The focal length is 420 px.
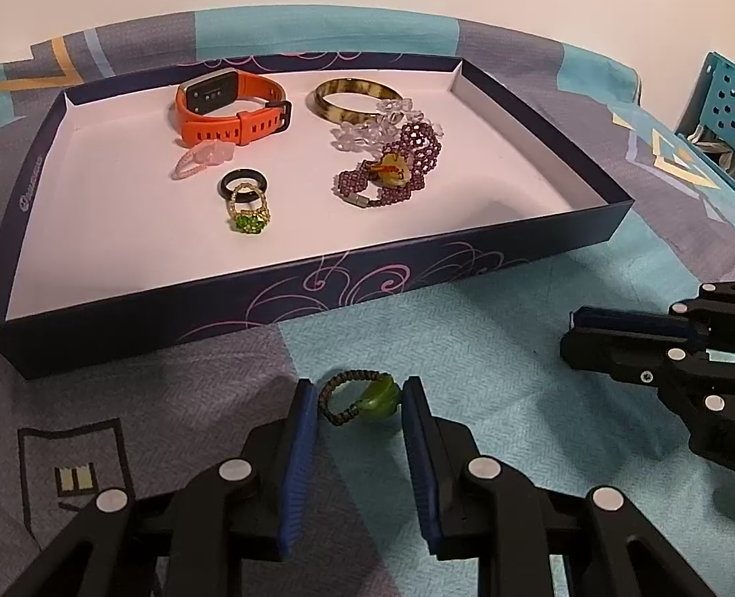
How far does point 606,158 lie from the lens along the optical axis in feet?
0.942

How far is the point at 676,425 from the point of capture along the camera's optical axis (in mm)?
142

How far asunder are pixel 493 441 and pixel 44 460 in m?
0.150

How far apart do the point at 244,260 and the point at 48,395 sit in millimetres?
92

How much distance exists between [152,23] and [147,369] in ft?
0.927

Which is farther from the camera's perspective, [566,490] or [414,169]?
[414,169]

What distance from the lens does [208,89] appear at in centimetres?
21.3

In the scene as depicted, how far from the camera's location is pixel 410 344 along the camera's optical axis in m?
0.149

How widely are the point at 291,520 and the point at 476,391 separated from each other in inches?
3.43

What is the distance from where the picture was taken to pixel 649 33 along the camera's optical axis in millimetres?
438

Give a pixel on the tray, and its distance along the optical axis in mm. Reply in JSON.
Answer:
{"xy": [287, 299], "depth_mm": 135}

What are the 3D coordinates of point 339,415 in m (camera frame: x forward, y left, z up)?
(0.125, 0.009, -0.036)

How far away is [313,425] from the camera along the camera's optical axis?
0.108m

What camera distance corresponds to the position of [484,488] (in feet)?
0.239

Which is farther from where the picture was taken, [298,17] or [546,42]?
[546,42]

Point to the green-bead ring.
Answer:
(362,398)

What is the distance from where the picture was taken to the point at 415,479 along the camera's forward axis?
8.9cm

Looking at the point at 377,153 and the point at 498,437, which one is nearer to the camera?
the point at 498,437

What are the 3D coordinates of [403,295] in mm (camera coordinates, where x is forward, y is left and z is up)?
(162, -14, 1)
